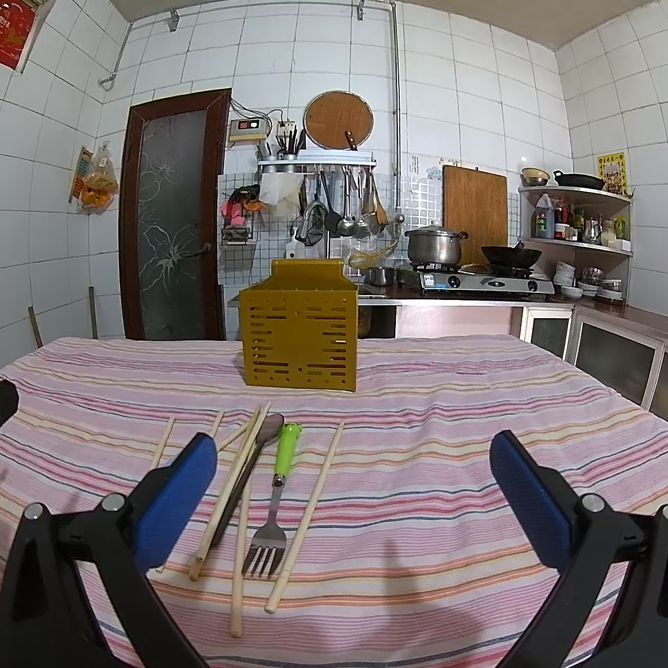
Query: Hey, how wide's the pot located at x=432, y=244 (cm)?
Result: ~23.3 cm
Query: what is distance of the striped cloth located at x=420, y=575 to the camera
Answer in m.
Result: ~0.157 m
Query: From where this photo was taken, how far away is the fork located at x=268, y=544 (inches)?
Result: ~7.1 in
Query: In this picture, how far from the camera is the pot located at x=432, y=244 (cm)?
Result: ~134.7 cm
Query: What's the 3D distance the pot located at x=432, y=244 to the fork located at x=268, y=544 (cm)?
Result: ~134.0 cm
